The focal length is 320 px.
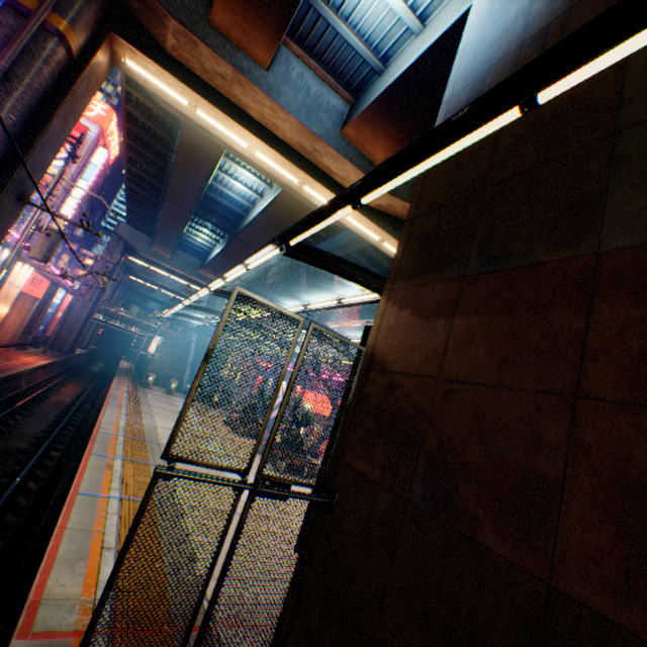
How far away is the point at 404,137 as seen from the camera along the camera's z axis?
12.1 m

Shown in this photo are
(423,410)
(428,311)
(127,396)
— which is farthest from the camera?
(127,396)

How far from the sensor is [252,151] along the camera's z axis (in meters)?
13.4

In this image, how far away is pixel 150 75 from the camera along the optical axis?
1136 cm

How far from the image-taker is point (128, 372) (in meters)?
36.2

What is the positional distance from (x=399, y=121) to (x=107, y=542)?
47.0 ft

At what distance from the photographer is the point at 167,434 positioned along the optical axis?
50.8 ft

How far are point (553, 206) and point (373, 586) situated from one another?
4950mm

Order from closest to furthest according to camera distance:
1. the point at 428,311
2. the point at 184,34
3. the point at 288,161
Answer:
the point at 428,311 < the point at 184,34 < the point at 288,161

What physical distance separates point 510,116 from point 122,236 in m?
42.3

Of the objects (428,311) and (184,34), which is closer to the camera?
(428,311)

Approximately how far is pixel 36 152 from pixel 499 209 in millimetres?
12164

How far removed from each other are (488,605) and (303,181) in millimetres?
14458

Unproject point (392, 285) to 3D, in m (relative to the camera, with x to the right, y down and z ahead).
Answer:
(1.25, -0.68, 5.83)

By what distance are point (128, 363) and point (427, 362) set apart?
53464 millimetres

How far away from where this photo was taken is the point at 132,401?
67.2ft

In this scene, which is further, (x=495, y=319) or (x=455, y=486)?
(x=495, y=319)

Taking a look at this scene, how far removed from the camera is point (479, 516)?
3154 mm

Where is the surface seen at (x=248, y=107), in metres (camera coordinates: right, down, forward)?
(-2.82, -8.08, 12.12)

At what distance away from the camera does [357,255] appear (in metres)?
25.8

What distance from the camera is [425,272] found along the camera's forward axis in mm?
5254

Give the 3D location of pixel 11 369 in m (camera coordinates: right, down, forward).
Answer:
(-17.17, 2.53, 17.81)

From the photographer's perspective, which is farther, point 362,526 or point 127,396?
point 127,396
